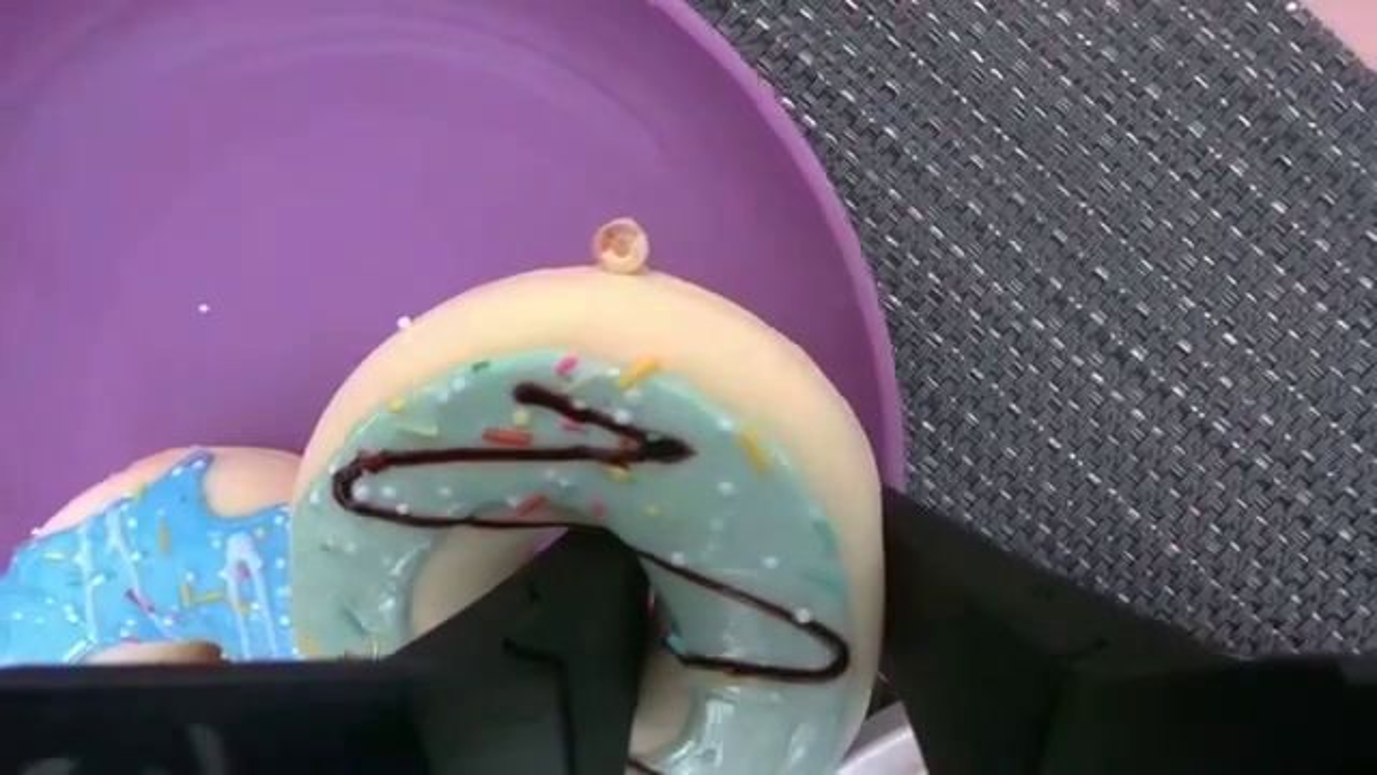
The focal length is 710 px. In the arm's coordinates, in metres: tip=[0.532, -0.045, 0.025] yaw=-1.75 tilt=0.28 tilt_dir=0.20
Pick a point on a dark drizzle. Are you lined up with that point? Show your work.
Dark drizzle: pixel (652, 448)
Where the gripper would land: (759, 518)
Gap right in the image ≈ -0.011 m
Gap up in the image ≈ 0.015 m
Image right, in the arm's axes = (cos(yaw), sin(yaw)) = (cos(-1.75), sin(-1.75)) = (-0.178, -0.984)
Image up, in the arm's axes = (-sin(yaw), cos(yaw)) = (0.984, -0.178)
Move = gap right · image right + gap up · image up = -0.011 · (-0.178, -0.984) + 0.015 · (0.984, -0.178) = (0.017, 0.008) m
New position = tip + move = (0.532, -0.045) + (0.017, 0.008) = (0.549, -0.037) m
Distance to move = √(0.017² + 0.008²) = 0.019 m
Lined up (within 0.02 m)? 0.019 < 0.02, so yes
